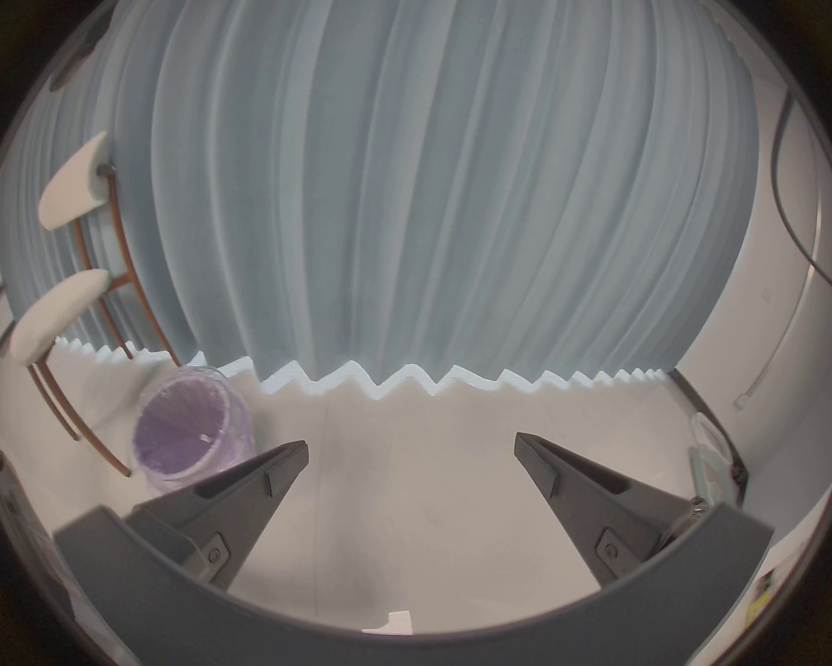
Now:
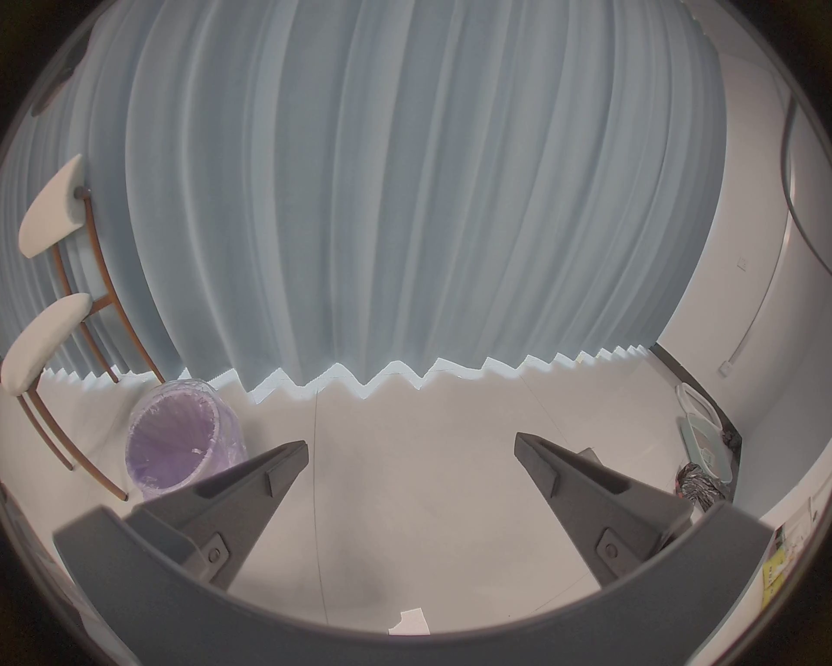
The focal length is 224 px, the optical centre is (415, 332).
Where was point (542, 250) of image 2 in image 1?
[572, 265]
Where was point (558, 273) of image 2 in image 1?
[586, 289]
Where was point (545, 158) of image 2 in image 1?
[584, 169]
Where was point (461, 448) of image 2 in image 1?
[470, 459]
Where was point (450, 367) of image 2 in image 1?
[466, 375]
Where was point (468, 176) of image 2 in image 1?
[504, 182]
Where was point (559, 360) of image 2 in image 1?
[577, 379]
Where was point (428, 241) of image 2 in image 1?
[457, 246]
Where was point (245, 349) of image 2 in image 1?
[262, 339]
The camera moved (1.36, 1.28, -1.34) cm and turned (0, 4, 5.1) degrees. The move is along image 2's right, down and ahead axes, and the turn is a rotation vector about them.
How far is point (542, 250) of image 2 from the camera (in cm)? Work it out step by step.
Same point in image 1: (572, 265)
Lens distortion: too large to triangulate
Depth ~ 55.3 cm
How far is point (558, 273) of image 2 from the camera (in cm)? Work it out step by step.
Same point in image 1: (586, 289)
Lens distortion: too large to triangulate
Depth ~ 60.7 cm
